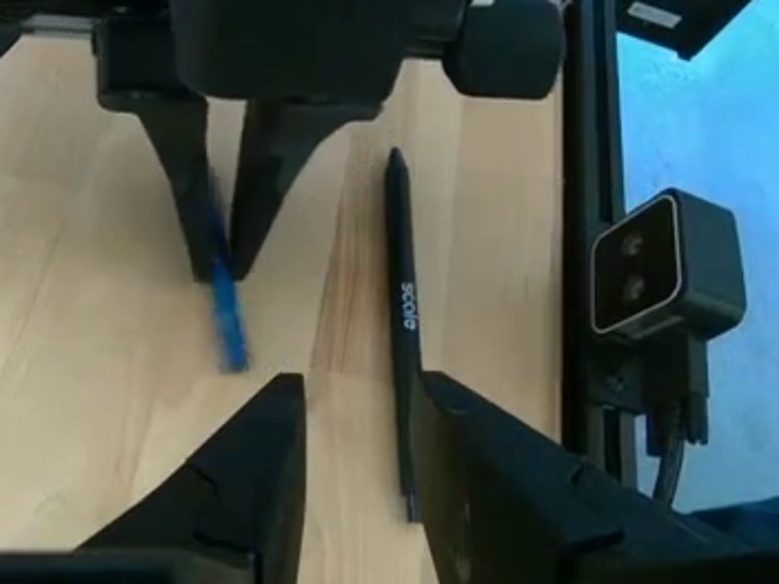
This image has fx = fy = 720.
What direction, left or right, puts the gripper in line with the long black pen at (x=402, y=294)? Right
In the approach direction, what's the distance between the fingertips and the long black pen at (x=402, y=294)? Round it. Approximately 6 inches
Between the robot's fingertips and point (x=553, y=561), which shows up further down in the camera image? Point (x=553, y=561)
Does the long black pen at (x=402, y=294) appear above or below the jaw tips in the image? Above
